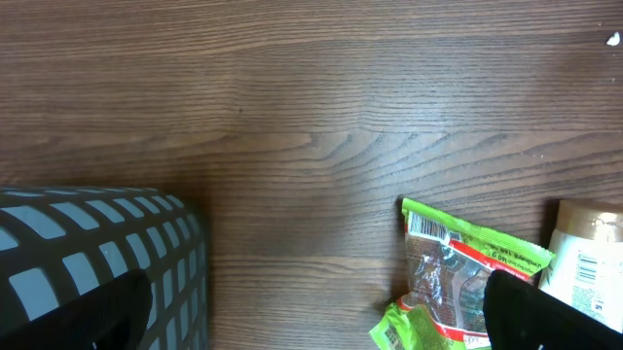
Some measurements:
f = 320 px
To center the gripper on the gold cap at pixel (589, 220), go left or right? Use a full sentence.
Compared with the jaws, the gold cap at pixel (589, 220) is off to the right.
Identify whether the green packet at pixel (433, 320) is left or right of the gripper in the image. Use a full sentence.
The green packet at pixel (433, 320) is positioned to the gripper's right.
In the image seen by the wrist camera, must the arm shift upward or downward to aim at the green packet at pixel (433, 320)? Use a full sentence.
Pointing the TCP at the green packet at pixel (433, 320) means moving it in the image down.
